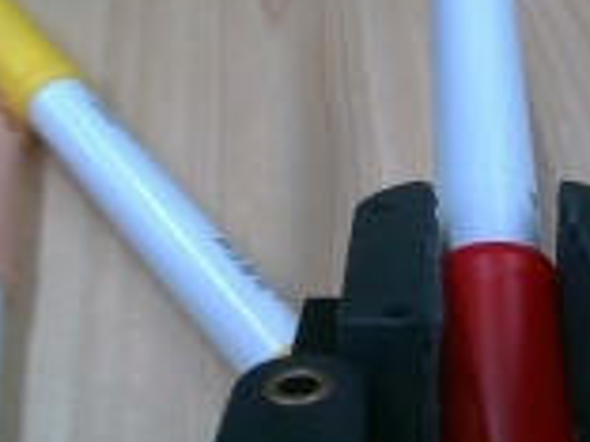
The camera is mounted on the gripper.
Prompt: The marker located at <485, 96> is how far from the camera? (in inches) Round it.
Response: 5 in

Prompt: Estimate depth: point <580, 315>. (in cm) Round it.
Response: 9 cm

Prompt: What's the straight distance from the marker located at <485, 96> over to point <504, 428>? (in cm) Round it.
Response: 7 cm

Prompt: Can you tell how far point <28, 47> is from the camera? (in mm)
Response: 188 mm

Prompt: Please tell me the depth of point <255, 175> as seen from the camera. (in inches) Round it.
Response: 7 in

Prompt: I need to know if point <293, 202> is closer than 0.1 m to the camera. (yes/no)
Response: no

